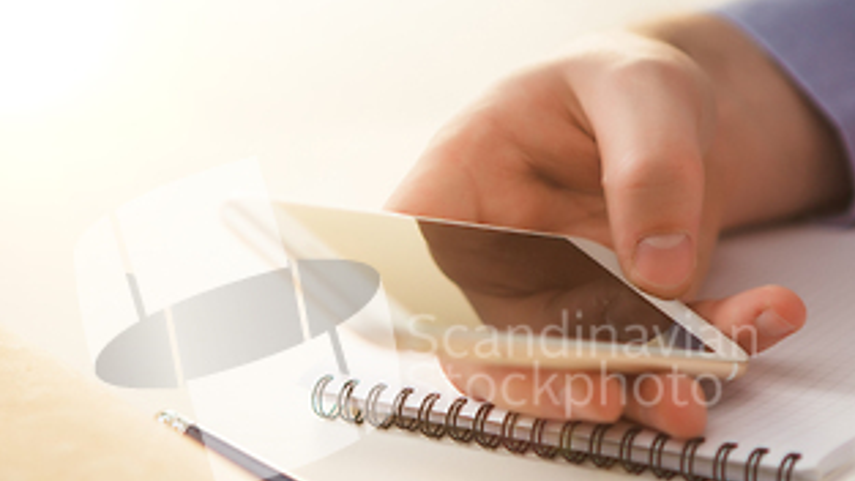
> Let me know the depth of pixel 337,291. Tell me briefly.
It's 469 mm away.
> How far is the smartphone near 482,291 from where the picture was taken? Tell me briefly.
Estimated at 439 mm.
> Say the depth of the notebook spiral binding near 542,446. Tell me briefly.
About 419 mm from the camera.
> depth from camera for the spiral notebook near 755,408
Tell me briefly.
Its depth is about 417 mm.
